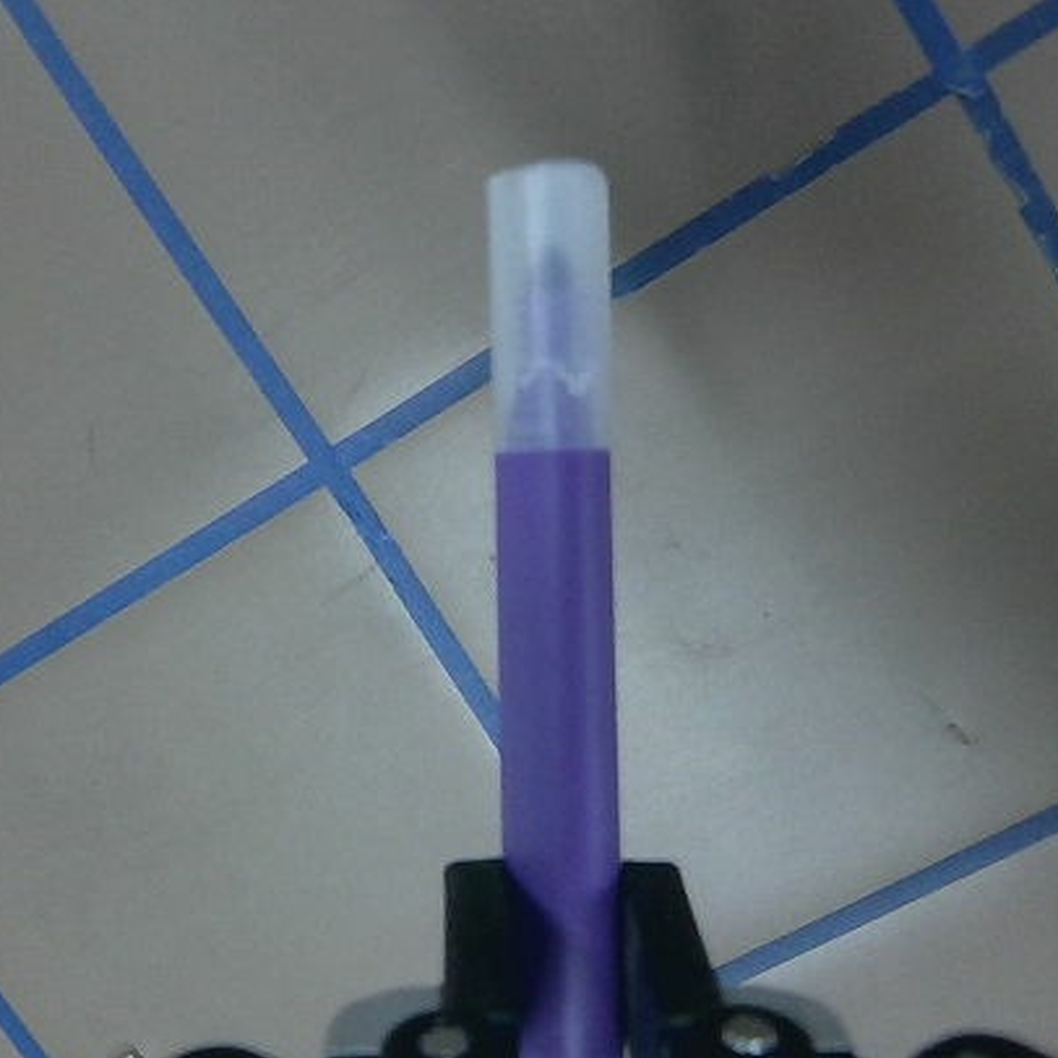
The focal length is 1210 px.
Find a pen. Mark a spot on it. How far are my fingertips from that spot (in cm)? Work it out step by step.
Where the fingertips would meet: pixel (562, 936), depth ≈ 16.0 cm
Pen: pixel (551, 243), depth ≈ 15.6 cm
Ahead = object depth − fingertip depth = 15.6 − 16.0 = -0.4 cm
Right of the fingertips ≈ -0.2 cm
Down from the fingertips ≈ -9.1 cm
Total distance = √(ahead² + right² + down²) = √((-0.4)² + (-0.2)² + (-9.1)²) = 9.1 cm
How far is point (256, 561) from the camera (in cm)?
43.8
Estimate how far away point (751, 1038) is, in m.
0.113
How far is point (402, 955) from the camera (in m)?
0.466
